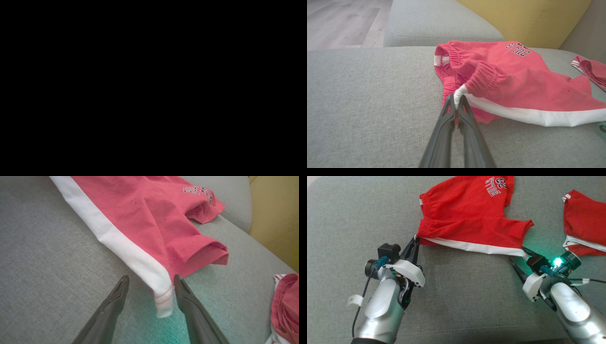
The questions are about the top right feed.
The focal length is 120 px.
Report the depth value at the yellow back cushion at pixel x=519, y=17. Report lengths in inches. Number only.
22.3
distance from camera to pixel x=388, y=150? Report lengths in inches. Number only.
4.7
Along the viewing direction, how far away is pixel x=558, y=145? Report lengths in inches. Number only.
6.0
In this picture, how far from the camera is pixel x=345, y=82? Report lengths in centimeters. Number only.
17.8
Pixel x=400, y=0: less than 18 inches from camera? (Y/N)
N
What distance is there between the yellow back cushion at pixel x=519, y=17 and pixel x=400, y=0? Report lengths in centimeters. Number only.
71.4
